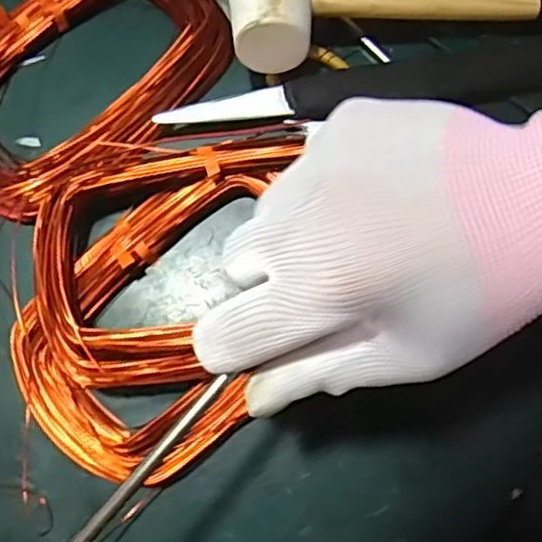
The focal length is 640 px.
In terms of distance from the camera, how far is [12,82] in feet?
1.217

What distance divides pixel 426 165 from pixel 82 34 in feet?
0.871

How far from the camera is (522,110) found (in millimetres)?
354

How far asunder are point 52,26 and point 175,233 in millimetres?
152

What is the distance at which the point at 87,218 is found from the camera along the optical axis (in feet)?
1.186

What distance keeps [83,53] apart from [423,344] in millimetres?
285

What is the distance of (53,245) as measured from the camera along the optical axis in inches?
12.79

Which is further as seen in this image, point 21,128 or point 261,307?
point 21,128

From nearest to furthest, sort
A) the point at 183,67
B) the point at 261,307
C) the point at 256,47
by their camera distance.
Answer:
the point at 261,307 < the point at 256,47 < the point at 183,67

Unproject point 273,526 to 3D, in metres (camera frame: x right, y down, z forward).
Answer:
(0.002, 0.122, 0.325)

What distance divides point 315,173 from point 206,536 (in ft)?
0.654

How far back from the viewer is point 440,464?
343 mm

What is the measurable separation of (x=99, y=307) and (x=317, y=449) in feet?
0.437

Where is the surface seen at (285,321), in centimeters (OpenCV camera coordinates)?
(0.5, 1.5, 19.8)

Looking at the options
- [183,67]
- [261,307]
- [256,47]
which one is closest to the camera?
[261,307]

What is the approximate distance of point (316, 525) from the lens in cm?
32.4

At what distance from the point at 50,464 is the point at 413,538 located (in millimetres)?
186

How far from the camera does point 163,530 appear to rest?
1.080 ft

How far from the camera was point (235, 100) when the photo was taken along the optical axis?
1.147 feet

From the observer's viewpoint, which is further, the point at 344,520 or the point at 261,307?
the point at 344,520

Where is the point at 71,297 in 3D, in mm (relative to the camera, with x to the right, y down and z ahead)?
(-101, 13, 330)

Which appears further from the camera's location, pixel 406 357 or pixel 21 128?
pixel 21 128

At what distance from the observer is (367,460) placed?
12.93 inches
